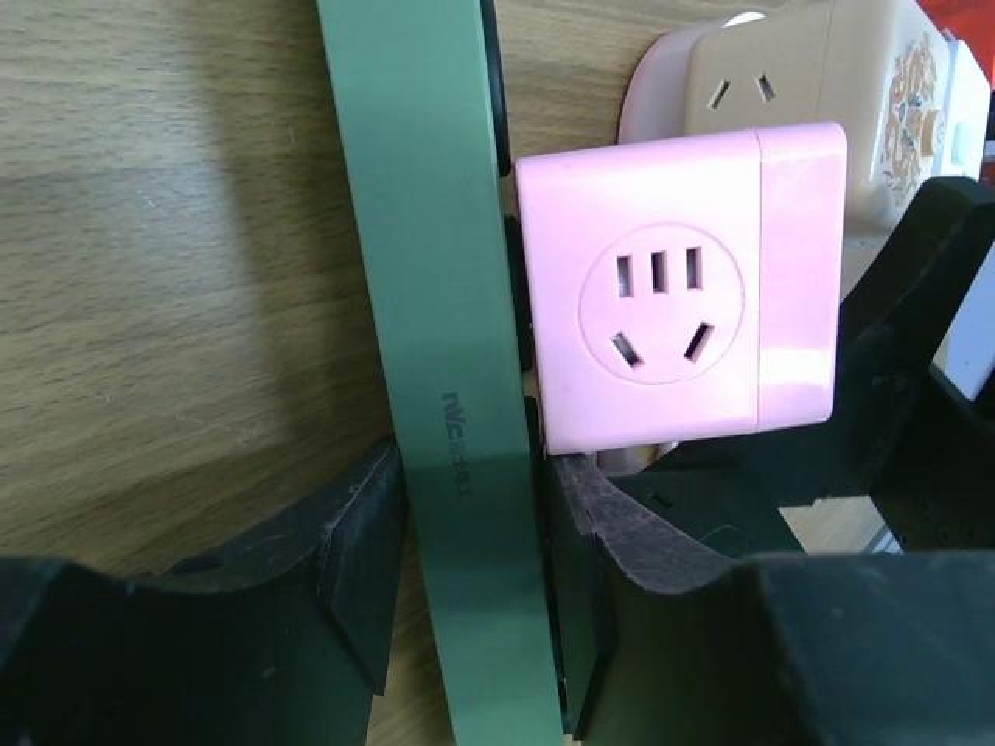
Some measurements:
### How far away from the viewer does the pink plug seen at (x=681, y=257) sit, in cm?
It's about 11.2 centimetres away.

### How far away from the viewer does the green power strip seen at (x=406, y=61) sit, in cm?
It's about 10.4 centimetres away.

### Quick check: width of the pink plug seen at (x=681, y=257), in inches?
Roughly 2.3 inches.

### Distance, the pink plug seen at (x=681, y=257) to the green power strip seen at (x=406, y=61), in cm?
Roughly 6.0 centimetres in a straight line.

